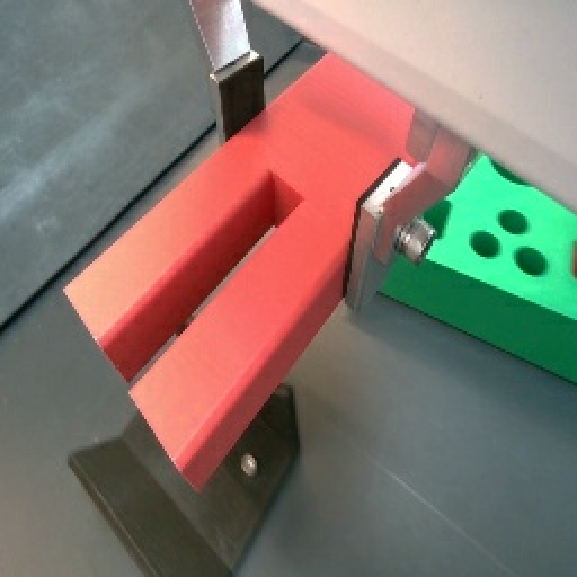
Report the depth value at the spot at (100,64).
16.2 inches
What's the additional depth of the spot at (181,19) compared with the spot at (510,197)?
7.0 inches
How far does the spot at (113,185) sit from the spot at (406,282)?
12.9 inches
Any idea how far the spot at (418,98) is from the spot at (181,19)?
19.4 inches
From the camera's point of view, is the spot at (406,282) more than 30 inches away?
nope
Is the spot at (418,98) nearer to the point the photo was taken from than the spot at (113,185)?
yep
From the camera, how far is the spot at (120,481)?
9.4 inches
